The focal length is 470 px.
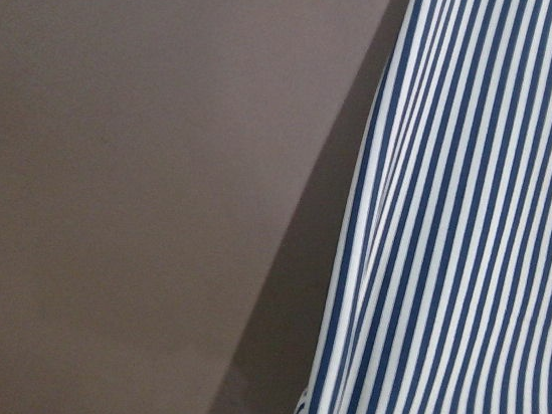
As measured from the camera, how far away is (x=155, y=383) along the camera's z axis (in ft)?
0.645

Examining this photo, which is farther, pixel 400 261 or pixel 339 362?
pixel 400 261

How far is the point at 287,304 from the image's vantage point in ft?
0.650

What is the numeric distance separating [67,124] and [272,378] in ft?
0.455

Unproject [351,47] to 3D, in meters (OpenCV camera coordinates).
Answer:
(0.033, -0.069, 0.204)

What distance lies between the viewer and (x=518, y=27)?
205 millimetres

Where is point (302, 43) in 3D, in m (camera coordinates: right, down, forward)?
(0.011, -0.071, 0.204)

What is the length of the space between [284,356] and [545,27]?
185 millimetres

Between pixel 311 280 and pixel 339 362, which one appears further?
pixel 311 280

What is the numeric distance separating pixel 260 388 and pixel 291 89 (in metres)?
0.128

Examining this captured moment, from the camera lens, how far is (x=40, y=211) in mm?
199

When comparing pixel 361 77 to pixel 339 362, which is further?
pixel 361 77

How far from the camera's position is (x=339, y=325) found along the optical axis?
6.46 inches

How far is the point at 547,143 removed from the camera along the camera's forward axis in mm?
205

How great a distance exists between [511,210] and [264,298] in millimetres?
114

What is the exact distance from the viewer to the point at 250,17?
20.4cm

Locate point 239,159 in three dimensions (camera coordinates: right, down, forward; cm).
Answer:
(-1.5, -2.0, 20.1)

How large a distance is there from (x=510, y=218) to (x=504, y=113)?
0.046 meters

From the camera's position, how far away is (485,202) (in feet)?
0.654

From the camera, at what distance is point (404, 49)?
0.196 meters
